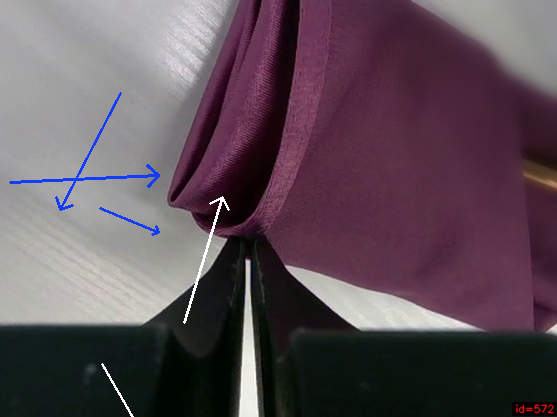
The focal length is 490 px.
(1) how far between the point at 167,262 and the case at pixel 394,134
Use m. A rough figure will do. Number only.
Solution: 0.09
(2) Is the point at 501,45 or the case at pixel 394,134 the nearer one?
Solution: case at pixel 394,134
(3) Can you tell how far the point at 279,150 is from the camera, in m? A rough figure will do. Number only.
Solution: 0.13
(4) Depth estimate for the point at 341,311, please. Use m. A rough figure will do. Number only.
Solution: 0.20
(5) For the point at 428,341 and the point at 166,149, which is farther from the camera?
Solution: point at 166,149
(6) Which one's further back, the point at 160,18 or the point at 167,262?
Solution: point at 167,262
